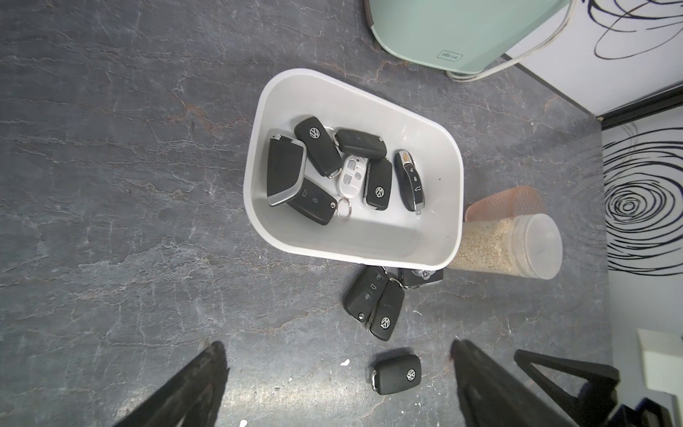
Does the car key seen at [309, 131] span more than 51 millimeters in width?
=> Nope.
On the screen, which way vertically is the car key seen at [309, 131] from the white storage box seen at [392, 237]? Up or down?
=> up
